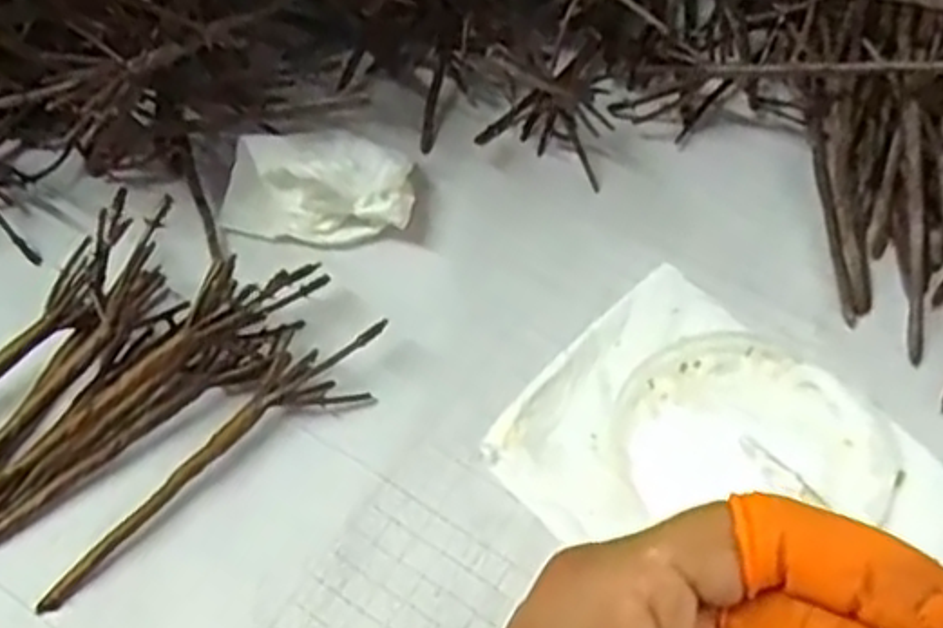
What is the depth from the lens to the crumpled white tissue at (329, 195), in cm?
39.6
